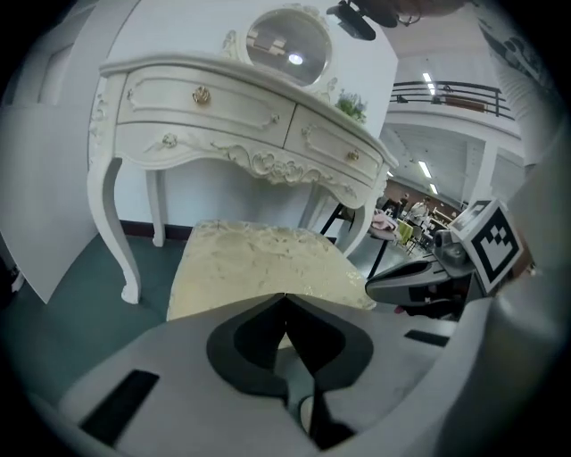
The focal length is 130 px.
1. From this vantage point, how far off is the stool at (x=260, y=259), in mm? Just the number.
195
2. Could you check if the point at (x=189, y=181) is closer to the camera than 300 millimeters?
no
3. How much extra distance from the camera does the point at (x=368, y=222) have compared with the point at (x=293, y=238), in mm? Just the number.
269
4. which is deeper the white carved dressing table at (x=223, y=117) or the point at (x=293, y=188)
point at (x=293, y=188)
5. How far are the stool at (x=260, y=259) and the white carved dressing table at (x=223, y=117) from each other, in mm? Just the number.
285
6. Distance of the point at (x=381, y=172) from the lens, in mm? Just the number.
440
7. Between the point at (x=293, y=238) and the point at (x=368, y=222), how far is it, in mm? Just the number.
448
8. Distance of the point at (x=337, y=172) relative to the point at (x=293, y=188), in mm? Just the number.
477
